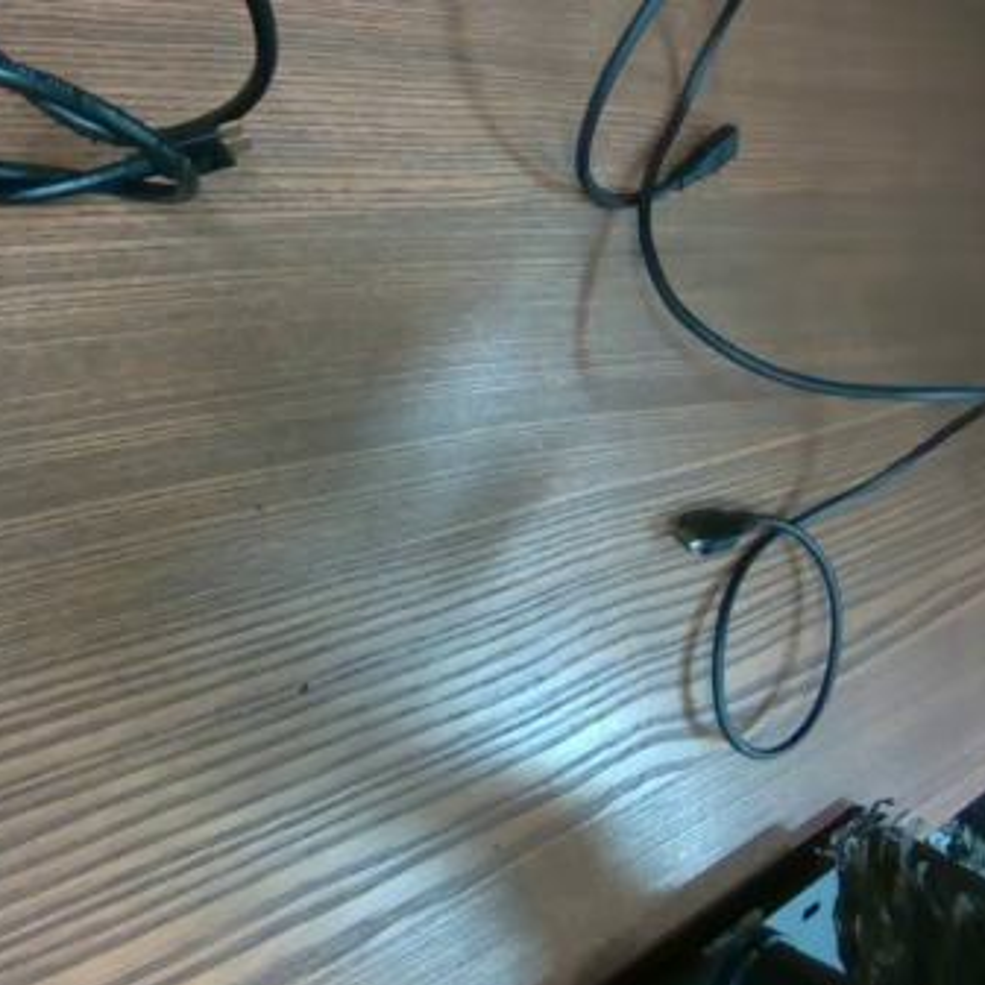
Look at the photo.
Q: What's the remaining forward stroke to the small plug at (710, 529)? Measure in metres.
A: 0.34
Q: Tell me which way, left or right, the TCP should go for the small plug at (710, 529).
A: right
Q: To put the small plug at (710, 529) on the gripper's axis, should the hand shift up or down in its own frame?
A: down
